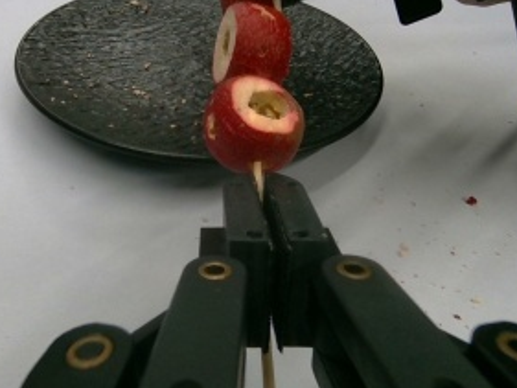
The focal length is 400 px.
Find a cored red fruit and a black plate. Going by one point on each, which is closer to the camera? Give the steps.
Cored red fruit: pixel (252, 114), depth ≈ 9.9 cm
Black plate: pixel (113, 63), depth ≈ 23.8 cm
Depths: 9.9 < 23.8
Answer: cored red fruit
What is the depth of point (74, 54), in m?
0.234
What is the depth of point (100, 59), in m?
0.238
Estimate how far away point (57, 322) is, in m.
0.136
